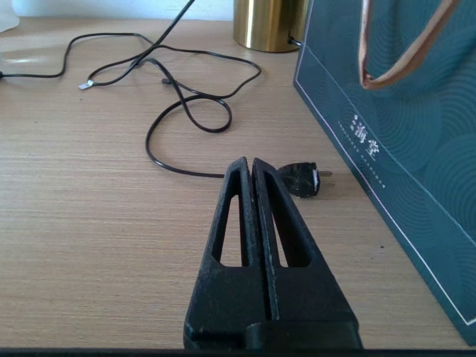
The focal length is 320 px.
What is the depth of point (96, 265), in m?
0.23
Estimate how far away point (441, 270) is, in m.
0.21
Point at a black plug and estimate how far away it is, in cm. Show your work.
Pixel: (301, 180)
Opposite edges: (304, 162), (304, 197)
Size in the image = 197 - 162 = 35 px
True size ≈ 3.0 cm
Distance from the camera = focal length × true size / size in the image = 320 × 3.0 / 35 = 27.4 cm
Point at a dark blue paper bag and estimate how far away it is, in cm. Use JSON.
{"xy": [425, 149], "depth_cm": 21.1}
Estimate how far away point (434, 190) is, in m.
0.21
